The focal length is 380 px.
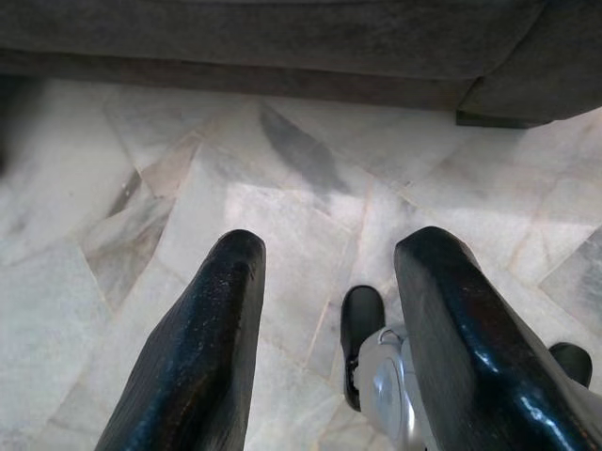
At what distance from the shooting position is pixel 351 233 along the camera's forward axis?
0.663 metres

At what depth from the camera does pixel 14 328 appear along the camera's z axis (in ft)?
2.274

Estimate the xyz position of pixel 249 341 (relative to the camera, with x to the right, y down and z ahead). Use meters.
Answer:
(-0.011, 0.023, 0.074)

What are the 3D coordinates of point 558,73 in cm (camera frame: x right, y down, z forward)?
(27.5, -16.5, 40.9)

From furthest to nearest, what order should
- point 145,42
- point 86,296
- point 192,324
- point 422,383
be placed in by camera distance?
point 86,296 → point 145,42 → point 422,383 → point 192,324

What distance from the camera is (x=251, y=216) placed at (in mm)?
686

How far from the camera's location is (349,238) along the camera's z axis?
2.173ft

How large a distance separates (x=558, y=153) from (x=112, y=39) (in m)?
0.691

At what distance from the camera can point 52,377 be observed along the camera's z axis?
670 millimetres

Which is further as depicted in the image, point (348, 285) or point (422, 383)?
point (348, 285)

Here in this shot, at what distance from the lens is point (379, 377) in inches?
13.38

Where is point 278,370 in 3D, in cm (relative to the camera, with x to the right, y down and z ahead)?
(-4.1, 24.2, 63.9)

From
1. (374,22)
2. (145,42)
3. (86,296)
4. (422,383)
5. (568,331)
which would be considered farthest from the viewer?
(86,296)

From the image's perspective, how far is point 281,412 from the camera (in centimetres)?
62.9

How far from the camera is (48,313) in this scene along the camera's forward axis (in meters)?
0.692

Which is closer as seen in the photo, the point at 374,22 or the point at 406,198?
the point at 374,22

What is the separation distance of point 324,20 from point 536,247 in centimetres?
52.1

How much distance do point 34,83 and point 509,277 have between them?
3.449ft

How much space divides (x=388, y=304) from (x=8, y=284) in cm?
69.6

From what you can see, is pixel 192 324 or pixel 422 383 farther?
pixel 422 383

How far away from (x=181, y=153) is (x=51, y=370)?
1.475ft

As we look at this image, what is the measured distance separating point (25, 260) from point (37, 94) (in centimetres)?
38.7

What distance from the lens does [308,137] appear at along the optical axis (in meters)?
0.696
